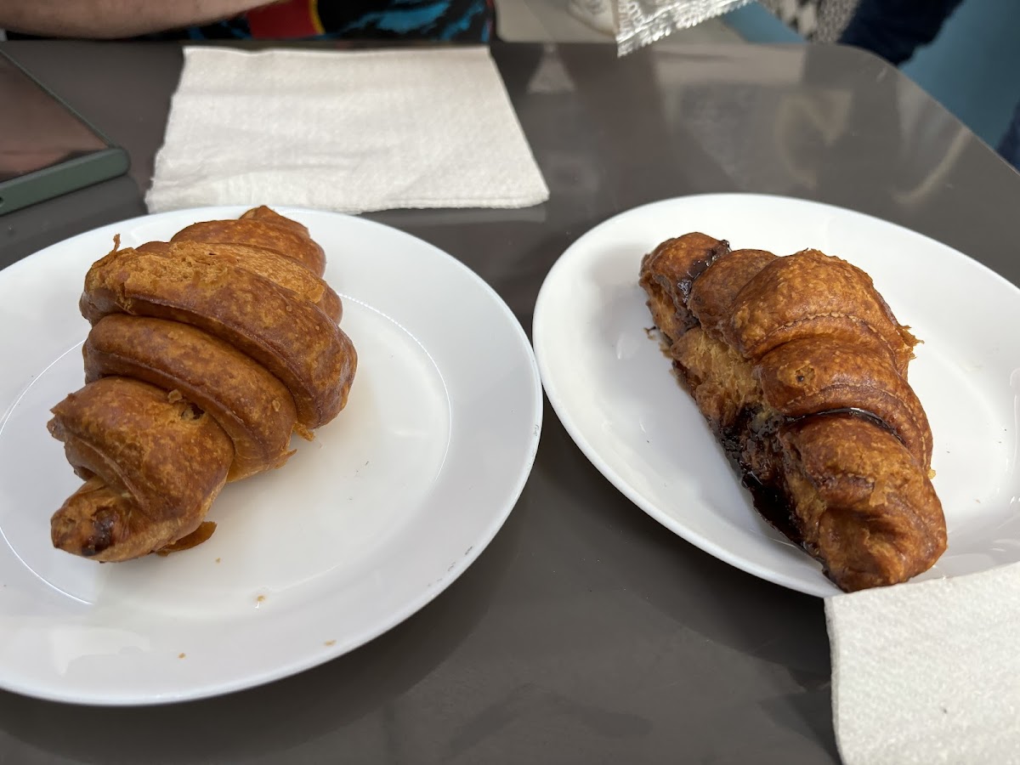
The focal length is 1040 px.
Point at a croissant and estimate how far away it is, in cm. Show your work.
Position in the image: (807, 401)
Edges: (694, 233), (920, 572)
Size in pixels = sqrt((920 - 694)^2 + (572 - 233)^2) = 407 px
Real size: about 12.4 cm
Depth = focal length * real size / size in pixels = 1040 * 12.4 / 407 = 31.7 cm
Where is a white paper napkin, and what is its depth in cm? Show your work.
Position in the image: (345, 133)
Edges: (167, 129), (522, 136)
Size in pixels = sqrt((522 - 167)^2 + (136 - 129)^2) = 355 px
Real size: about 16.1 cm
Depth = focal length * real size / size in pixels = 1040 * 16.1 / 355 = 47.2 cm
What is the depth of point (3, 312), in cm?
35.2
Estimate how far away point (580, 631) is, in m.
0.306
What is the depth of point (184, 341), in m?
0.294
